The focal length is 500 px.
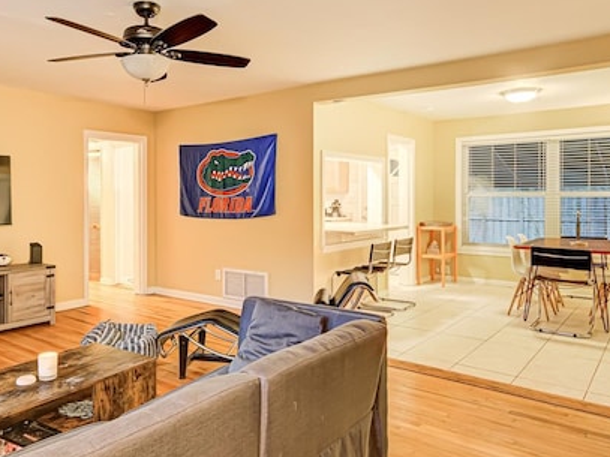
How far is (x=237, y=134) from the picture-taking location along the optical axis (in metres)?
5.76

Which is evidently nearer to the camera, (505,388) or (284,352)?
(284,352)

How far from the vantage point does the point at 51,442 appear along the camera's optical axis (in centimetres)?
119

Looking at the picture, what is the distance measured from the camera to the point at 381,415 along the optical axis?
7.68ft

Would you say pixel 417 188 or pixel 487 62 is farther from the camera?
pixel 417 188

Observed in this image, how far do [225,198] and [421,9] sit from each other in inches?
132

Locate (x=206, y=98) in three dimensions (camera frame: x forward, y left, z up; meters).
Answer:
(5.66, 1.16, 1.53)

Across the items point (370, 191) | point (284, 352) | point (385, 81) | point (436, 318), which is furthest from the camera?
point (370, 191)

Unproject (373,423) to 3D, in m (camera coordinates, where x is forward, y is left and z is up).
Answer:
(2.27, -0.29, -0.85)

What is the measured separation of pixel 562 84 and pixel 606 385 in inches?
132

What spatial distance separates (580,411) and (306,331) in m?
2.07

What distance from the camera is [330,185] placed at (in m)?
7.02

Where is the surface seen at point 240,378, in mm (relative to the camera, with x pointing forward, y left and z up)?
(1528, 202, -456)

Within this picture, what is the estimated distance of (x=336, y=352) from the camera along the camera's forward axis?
1.91 metres

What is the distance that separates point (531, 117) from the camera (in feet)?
25.0

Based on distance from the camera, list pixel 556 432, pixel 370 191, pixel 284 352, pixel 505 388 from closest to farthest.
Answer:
1. pixel 284 352
2. pixel 556 432
3. pixel 505 388
4. pixel 370 191

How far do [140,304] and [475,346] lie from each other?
3.71 metres

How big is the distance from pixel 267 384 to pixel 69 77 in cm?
408

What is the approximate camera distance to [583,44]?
3863 millimetres

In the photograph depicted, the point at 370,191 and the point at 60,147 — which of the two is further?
the point at 370,191

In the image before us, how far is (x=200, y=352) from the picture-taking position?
3.86 meters

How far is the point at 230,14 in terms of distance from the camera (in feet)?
10.1

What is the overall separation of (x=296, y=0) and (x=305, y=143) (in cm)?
237
